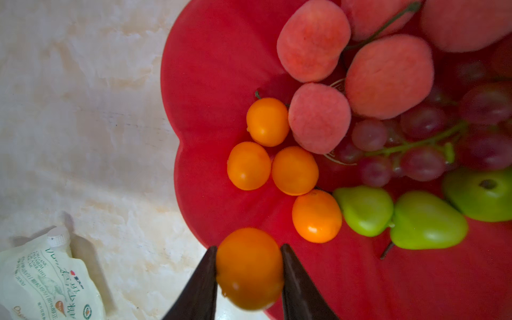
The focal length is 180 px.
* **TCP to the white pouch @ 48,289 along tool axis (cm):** 9.6
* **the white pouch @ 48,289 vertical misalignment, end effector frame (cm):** down: 21.0
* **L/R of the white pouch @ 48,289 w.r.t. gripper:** left
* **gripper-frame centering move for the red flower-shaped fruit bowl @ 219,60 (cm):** left: 1.9, up: 8.4
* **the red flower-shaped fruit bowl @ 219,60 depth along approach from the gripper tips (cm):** 7.9
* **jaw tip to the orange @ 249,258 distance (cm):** 1.9
